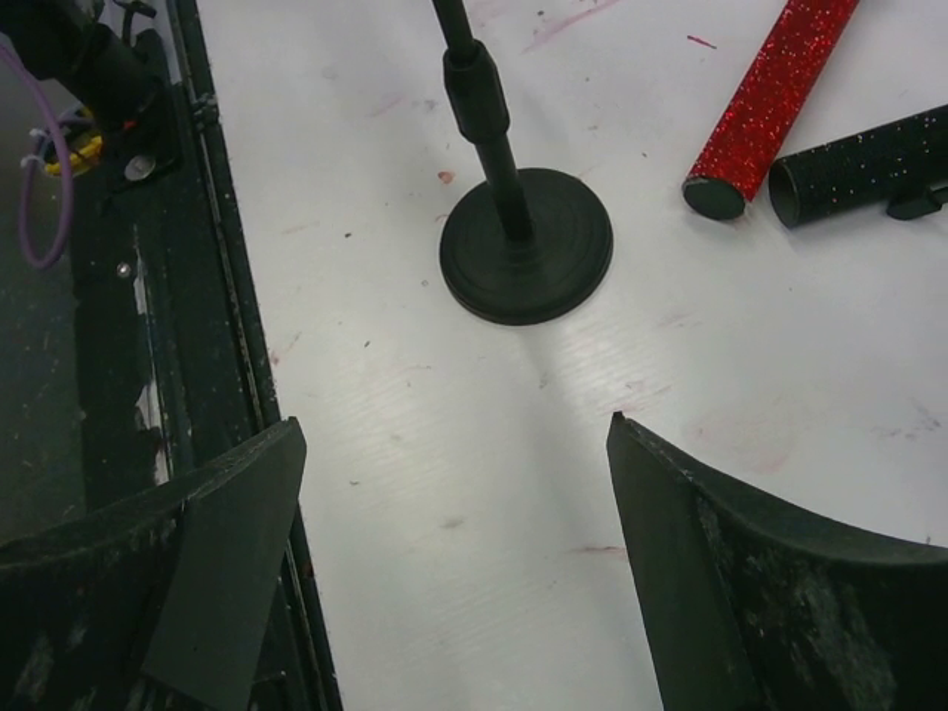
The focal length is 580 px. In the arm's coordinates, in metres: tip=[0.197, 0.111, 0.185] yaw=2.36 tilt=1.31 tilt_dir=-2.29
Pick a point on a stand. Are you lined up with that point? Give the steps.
Stand: pixel (528, 237)
Spot straight below the gripper: (542, 531)
Error right in the image ≈ 0.003 m
Error up in the image ≈ 0.173 m
Image right, in the arm's axes = (cos(yaw), sin(yaw)) = (cos(2.36), sin(2.36)) = (-0.710, 0.704)
Image up, in the arm's axes = (-sin(yaw), cos(yaw)) = (-0.704, -0.710)
Move = error right × image right + error up × image up = 0.003 × (-0.710, 0.704) + 0.173 × (-0.704, -0.710) = (-0.124, -0.121) m
Target = tip + move = (0.197, 0.111) + (-0.124, -0.121) = (0.073, -0.010) m
Length of the move = √((-0.124)² + (-0.121)²) = 0.173 m
Lined up (within 0.02 m)? 0.173 ≥ 0.02, so no
